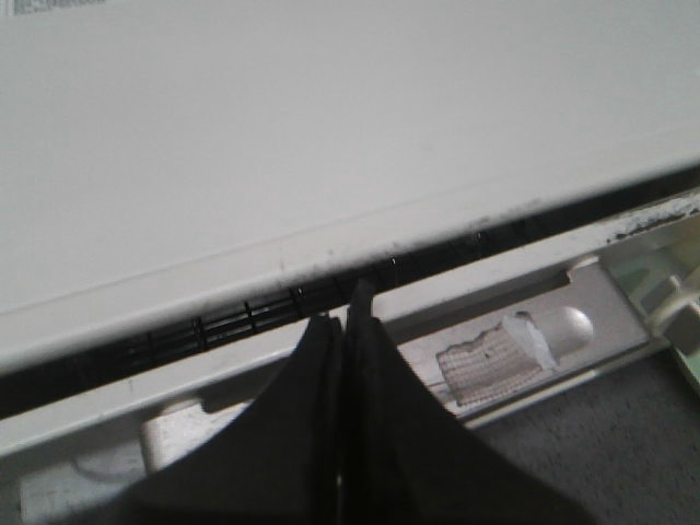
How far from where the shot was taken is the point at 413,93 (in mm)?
250

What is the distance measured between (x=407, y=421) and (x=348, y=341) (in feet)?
0.141

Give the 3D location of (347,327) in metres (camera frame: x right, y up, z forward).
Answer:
(-0.001, -0.021, 0.126)

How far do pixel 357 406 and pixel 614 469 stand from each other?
246 millimetres

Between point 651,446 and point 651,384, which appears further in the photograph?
point 651,384

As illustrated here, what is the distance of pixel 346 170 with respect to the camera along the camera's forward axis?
0.222 meters

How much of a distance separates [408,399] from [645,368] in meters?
0.286

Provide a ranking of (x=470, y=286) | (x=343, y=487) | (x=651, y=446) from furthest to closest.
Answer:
(x=651, y=446) > (x=470, y=286) > (x=343, y=487)

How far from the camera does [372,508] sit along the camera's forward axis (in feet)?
0.221

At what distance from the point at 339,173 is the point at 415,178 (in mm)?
31

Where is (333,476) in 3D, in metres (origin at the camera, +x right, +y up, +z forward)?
(-0.003, -0.037, 0.084)

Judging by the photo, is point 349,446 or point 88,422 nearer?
point 349,446

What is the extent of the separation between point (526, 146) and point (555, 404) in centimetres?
15.0

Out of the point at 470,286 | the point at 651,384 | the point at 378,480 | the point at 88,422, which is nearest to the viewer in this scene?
the point at 378,480

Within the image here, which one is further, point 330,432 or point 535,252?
point 535,252

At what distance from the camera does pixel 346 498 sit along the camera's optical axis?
93mm

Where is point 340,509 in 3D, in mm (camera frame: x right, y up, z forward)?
(-2, -47, 93)

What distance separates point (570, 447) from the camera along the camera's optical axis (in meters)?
0.285

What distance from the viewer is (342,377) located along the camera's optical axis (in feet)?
0.362

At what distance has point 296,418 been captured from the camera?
76mm

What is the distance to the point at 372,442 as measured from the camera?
3.02 inches

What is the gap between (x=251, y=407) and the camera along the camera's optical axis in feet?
0.264
